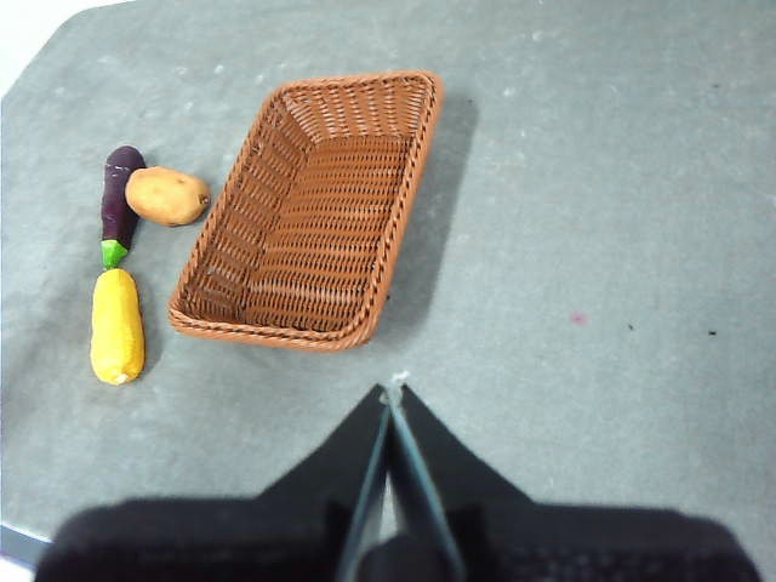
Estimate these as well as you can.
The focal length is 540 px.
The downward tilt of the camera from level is 56°.
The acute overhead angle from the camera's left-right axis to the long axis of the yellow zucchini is 77°.
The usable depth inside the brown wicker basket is 0.054 m.
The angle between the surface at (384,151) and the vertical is 86°.
